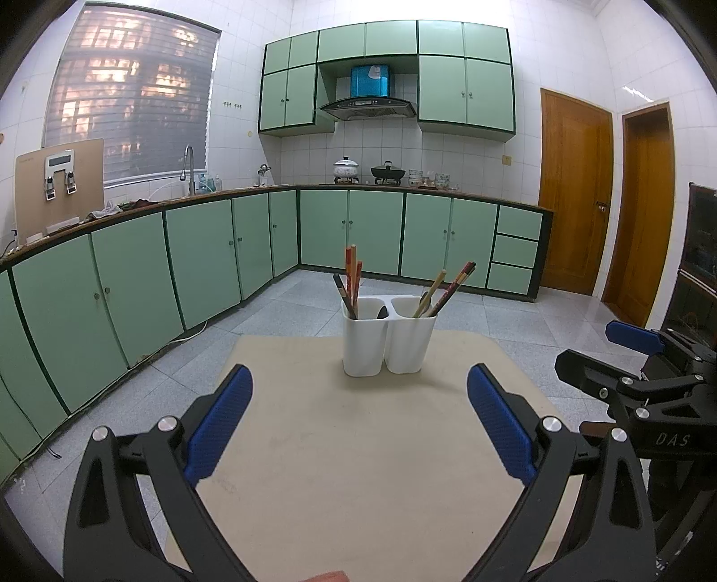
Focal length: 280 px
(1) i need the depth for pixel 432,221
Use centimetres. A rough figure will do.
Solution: 203 cm
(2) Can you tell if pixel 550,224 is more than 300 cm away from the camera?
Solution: no
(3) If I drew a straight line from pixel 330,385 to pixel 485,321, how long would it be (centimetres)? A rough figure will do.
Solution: 155 cm
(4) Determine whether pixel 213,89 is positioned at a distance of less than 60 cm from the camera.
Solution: no
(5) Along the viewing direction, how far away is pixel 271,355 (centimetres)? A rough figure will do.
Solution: 50 cm
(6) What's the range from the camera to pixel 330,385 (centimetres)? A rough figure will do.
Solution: 44 cm
